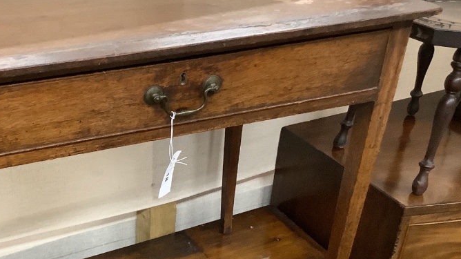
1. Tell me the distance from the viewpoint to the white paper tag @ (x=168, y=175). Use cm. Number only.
125.1
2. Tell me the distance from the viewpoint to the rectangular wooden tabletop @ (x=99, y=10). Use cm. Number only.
120.2
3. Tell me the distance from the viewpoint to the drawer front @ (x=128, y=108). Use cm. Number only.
115.2
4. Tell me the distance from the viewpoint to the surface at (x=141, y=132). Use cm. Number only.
117.9
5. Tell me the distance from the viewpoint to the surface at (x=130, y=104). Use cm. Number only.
115.1
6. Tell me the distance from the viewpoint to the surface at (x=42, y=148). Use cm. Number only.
114.0
